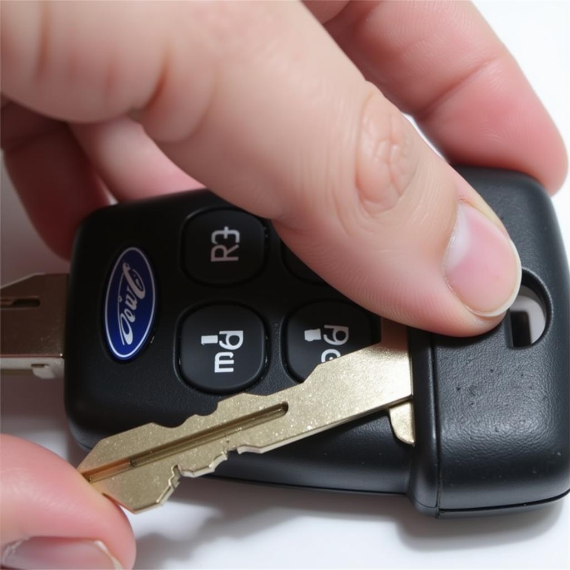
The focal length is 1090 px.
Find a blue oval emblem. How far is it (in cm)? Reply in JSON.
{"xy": [128, 304], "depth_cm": 14.0}
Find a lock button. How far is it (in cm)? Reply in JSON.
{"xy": [325, 335], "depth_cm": 13.5}
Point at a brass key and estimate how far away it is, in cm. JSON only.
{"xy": [255, 423], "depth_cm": 12.8}
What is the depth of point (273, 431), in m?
0.126
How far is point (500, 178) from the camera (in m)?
0.140
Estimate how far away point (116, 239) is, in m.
0.145
